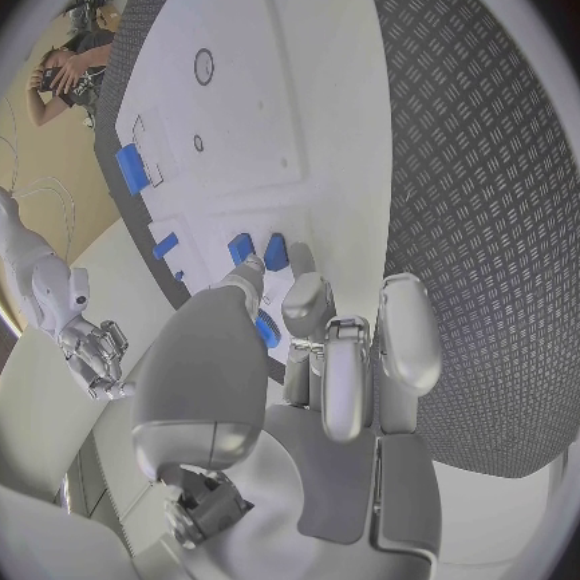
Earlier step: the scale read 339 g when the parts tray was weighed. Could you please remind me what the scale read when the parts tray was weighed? The scale read 339 g.
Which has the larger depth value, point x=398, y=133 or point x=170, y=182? point x=170, y=182
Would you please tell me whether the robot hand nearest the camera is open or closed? It looks open, with its thumb and fingers spread apart.
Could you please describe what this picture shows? A grey robotic hand reaches over a pale surface with several blue pieces on it, while another robot arm is at the left and a person holding up a dark device is at the top left.
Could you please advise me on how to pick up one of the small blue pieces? Pinch it gently by its sides between the thumb and a fingertip, taking care not to knock any pieces nearby.
